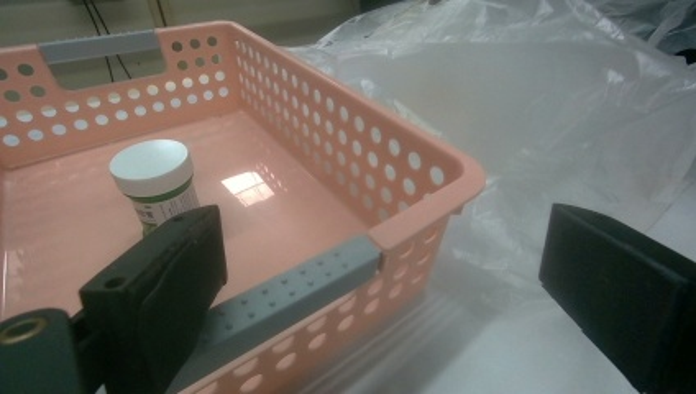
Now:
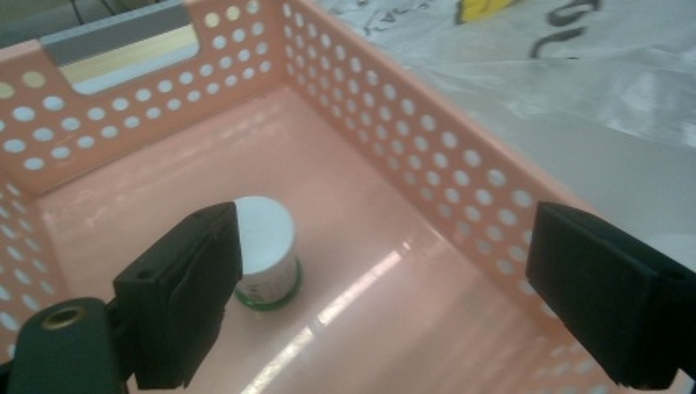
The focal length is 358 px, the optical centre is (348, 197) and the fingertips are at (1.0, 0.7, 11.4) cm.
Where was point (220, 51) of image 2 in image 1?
[183, 73]
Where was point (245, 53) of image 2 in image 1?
[205, 77]
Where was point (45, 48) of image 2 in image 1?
[40, 49]
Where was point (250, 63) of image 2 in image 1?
[209, 86]
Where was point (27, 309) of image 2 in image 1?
out of view
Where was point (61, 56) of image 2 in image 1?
[52, 58]
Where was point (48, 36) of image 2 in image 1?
[44, 43]
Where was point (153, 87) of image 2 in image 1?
[123, 93]
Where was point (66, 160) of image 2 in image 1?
[39, 142]
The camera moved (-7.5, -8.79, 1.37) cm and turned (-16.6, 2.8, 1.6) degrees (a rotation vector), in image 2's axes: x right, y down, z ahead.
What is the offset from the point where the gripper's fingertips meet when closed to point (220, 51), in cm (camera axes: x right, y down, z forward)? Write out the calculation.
Match in image 1: (183, 73)
Lens distortion: small
Without the rotation = (183, 73) rotated by (16.6, -2.8, -1.6) degrees = (126, -60)
Parallax in y = -60 - 51 = -111 px
Pixels from centre = -60 - 197 = -257 px
Depth = (focal length * move down - pixels from centre * move ahead) / parallax = (358 * (-8.79) - (-257) * 1.37) / (-111) = (-3146.82 - (-352.09)) / (-111) = -2794.73 / (-111) = 25.2 cm
Right of the camera = (x - centre x) * depth / focal length = (220 - 348) * 25.2 / 358 = -9.0 cm
Down from the camera = (y - centre y) * depth / focal length = (51 - 197) * 25.2 / 358 = -10.3 cm
From the fingertips = (right, down, depth) - fingertips = (-9.0, -10.3, 25.2) - (1.0, 0.7, 11.4) = (-10.0, -11.0, 13.8) cm
Would the fingertips close on that exact spot? no
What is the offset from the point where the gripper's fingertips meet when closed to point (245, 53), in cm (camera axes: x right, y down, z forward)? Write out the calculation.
Match in image 1: (205, 77)
Lens distortion: small
Without the rotation = (205, 77) rotated by (16.6, -2.8, -1.6) degrees = (154, -54)
Parallax in y = -54 - 53 = -107 px
Pixels from centre = -54 - 197 = -251 px
Depth = (focal length * move down - pixels from centre * move ahead) / parallax = (358 * (-8.79) - (-251) * 1.37) / (-107) = (-3146.82 - (-343.87)) / (-107) = -2802.95 / (-107) = 26.2 cm
Right of the camera = (x - centre x) * depth / focal length = (245 - 348) * 26.2 / 358 = -7.5 cm
Down from the camera = (y - centre y) * depth / focal length = (53 - 197) * 26.2 / 358 = -10.5 cm
From the fingertips = (right, down, depth) - fingertips = (-7.5, -10.5, 26.2) - (1.0, 0.7, 11.4) = (-8.5, -11.2, 14.8) cm
Would the fingertips close on that exact spot? no
